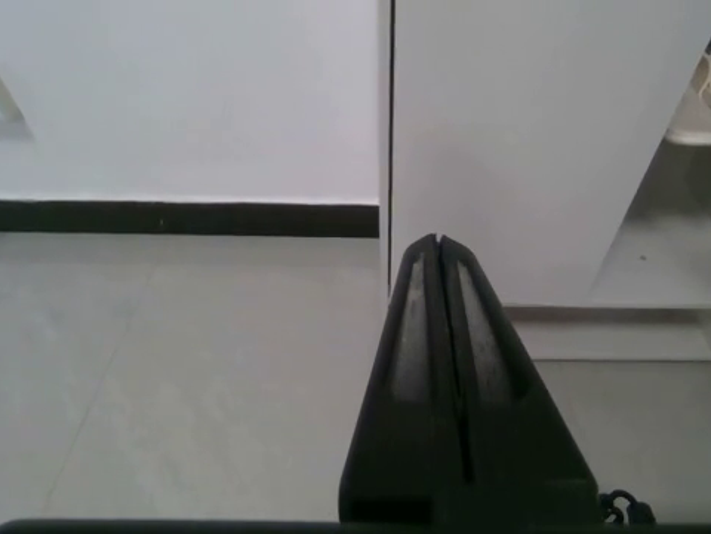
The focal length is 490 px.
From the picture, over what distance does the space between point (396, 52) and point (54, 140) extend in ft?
1.742

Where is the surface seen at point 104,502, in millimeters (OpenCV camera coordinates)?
(-255, 239, 508)

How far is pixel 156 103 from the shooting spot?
23.97 inches

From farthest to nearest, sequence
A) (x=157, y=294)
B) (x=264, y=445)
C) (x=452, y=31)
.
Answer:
(x=157, y=294), (x=264, y=445), (x=452, y=31)

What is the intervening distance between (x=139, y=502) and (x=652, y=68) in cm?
59.6

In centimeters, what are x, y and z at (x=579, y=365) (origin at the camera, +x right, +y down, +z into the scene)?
(28.2, 12.4, 58.4)

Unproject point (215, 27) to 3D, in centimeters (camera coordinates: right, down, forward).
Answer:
(-15.1, -26.0, 54.2)

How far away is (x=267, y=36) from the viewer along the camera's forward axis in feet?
1.780

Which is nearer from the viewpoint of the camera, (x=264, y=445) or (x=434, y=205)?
(x=434, y=205)

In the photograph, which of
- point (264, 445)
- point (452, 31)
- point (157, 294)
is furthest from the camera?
point (157, 294)

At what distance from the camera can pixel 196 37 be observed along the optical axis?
1.807 ft

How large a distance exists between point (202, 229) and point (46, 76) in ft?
0.837

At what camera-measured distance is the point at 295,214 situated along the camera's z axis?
70.7cm

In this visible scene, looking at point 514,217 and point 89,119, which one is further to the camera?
point 89,119

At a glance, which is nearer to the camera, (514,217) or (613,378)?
(514,217)

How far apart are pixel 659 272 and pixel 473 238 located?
250 millimetres

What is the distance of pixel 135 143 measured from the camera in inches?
25.55

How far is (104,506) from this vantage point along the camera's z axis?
1.656 ft

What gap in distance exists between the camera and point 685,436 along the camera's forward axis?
51.7 centimetres

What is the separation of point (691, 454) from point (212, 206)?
0.679m

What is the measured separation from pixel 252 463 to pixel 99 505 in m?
0.152

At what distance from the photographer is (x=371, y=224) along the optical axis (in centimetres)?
71.0

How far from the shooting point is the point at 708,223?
0.551m
